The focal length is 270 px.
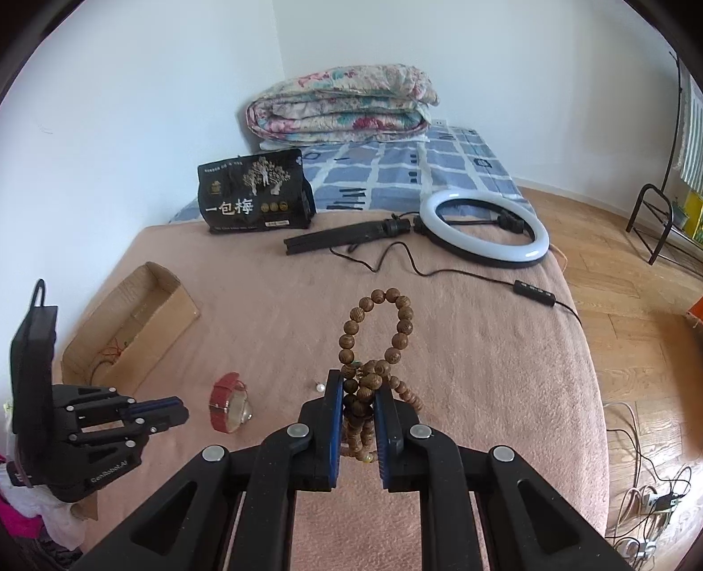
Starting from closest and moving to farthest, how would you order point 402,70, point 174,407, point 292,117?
1. point 174,407
2. point 402,70
3. point 292,117

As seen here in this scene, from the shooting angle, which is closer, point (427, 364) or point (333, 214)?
point (427, 364)

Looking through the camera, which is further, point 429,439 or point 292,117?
point 292,117

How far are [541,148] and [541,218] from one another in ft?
1.769

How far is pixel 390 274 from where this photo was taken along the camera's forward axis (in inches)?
15.84

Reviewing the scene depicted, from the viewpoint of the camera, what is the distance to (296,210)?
49.4 cm

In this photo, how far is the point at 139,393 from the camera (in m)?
0.283

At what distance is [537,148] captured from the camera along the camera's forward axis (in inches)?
48.75

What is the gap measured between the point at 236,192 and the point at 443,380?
1.619ft

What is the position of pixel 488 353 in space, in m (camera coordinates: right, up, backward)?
(0.161, -0.079, -0.288)

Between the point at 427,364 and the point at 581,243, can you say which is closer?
the point at 427,364

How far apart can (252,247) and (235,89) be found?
3.225ft

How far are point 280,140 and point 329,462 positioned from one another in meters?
1.215

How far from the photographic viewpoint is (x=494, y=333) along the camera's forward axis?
30.7 centimetres

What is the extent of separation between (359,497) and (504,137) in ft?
5.760

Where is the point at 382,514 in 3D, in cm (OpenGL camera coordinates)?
(2.7, -20.3, -18.0)

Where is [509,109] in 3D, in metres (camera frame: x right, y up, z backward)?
(0.895, 1.031, -1.142)

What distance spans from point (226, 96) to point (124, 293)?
97.6cm

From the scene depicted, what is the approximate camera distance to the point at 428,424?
239mm

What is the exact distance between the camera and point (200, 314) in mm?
384

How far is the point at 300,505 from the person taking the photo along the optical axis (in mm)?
191

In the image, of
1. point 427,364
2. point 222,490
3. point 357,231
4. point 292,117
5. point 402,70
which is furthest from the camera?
point 292,117

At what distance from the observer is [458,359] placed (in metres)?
0.288
